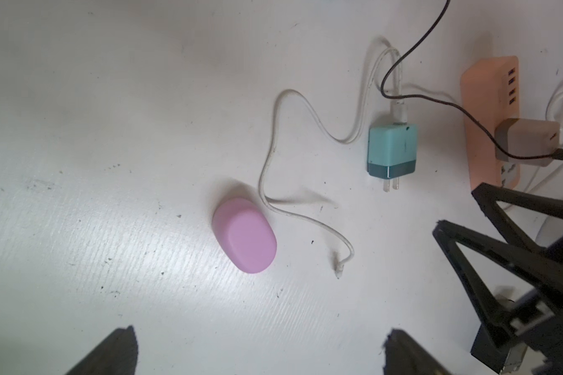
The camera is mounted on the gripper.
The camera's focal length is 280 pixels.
To face the teal charger at pixel x=393, y=139 head-on, the hand should translate 0.120 meters to the right and 0.010 meters up.
The approach depth from the fingertips to the teal charger at pixel x=393, y=139 is about 0.180 meters.
